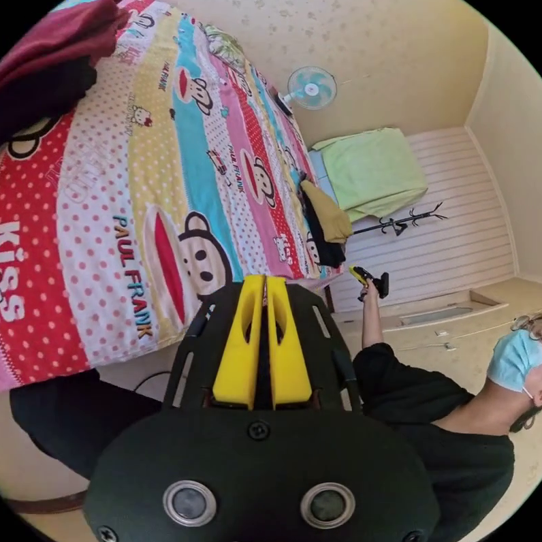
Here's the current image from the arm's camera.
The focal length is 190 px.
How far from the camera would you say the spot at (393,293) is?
Maybe 2265 millimetres.

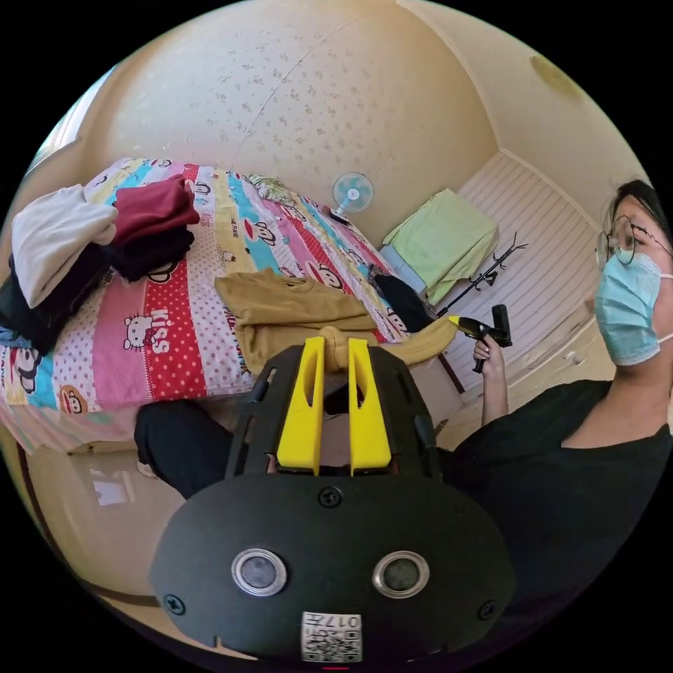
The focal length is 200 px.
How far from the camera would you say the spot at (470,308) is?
Maybe 2174 millimetres.

